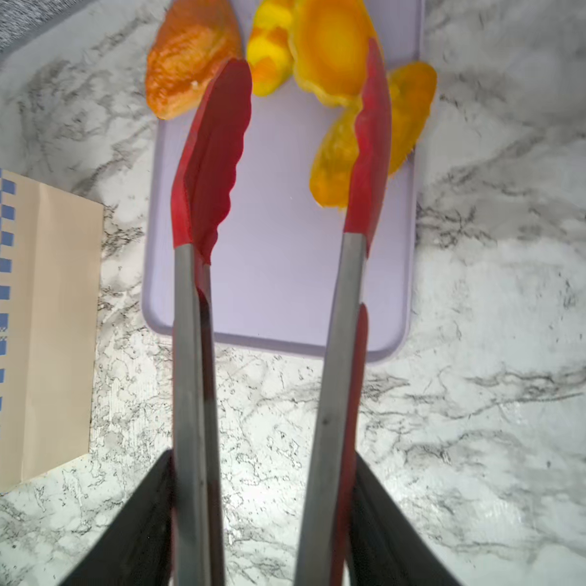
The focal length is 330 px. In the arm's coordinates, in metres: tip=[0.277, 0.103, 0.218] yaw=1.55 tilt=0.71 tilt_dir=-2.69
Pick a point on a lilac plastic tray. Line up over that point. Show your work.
Lilac plastic tray: pixel (276, 253)
Going straight down, the gripper lands at: (350, 384)
Gap right in the picture ≈ -0.064 m
Gap up in the picture ≈ 0.112 m
Picture right, in the arm's axes = (cos(yaw), sin(yaw)) = (cos(1.55), sin(1.55)) = (0.021, 1.000)
Picture up, in the arm's axes = (-sin(yaw), cos(yaw)) = (-1.000, 0.021)
Move = gap right × picture right + gap up × picture up = -0.064 × (0.021, 1.000) + 0.112 × (-1.000, 0.021) = (-0.113, -0.062) m
New position = tip + move = (0.277, 0.103) + (-0.113, -0.062) = (0.164, 0.041) m
Distance to move = √((-0.113)² + (-0.062)²) = 0.129 m
Already lined up (within 0.02 m)? 0.129 ≥ 0.02, so no
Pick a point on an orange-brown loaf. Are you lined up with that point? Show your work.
Orange-brown loaf: pixel (198, 41)
Going straight down, the gripper lands at: (350, 384)
Gap right in the picture ≈ -0.125 m
Gap up in the picture ≈ 0.301 m
Picture right, in the arm's axes = (cos(yaw), sin(yaw)) = (cos(1.55), sin(1.55)) = (0.021, 1.000)
Picture up, in the arm's axes = (-sin(yaw), cos(yaw)) = (-1.000, 0.021)
Move = gap right × picture right + gap up × picture up = -0.125 × (0.021, 1.000) + 0.301 × (-1.000, 0.021) = (-0.304, -0.119) m
New position = tip + move = (0.277, 0.103) + (-0.304, -0.119) = (-0.027, -0.016) m
Distance to move = √((-0.304)² + (-0.119)²) = 0.326 m
Lined up (within 0.02 m)? 0.326 ≥ 0.02, so no
